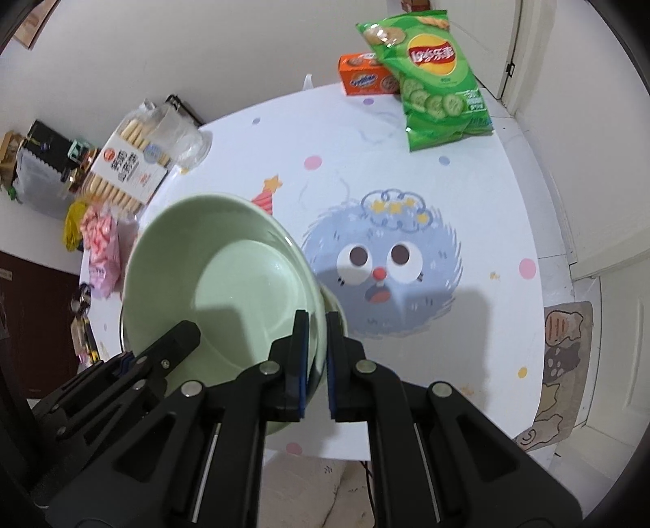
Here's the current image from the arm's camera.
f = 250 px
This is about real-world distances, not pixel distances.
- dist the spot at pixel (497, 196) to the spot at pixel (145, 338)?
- about 357 mm
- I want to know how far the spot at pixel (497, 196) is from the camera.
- about 233 mm
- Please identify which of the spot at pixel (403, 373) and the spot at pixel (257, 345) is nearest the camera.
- the spot at pixel (257, 345)
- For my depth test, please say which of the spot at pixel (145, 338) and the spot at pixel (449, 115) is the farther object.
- the spot at pixel (449, 115)
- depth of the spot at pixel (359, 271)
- about 266 mm
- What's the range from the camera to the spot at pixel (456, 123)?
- about 229 mm
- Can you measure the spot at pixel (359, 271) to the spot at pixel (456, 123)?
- about 213 mm
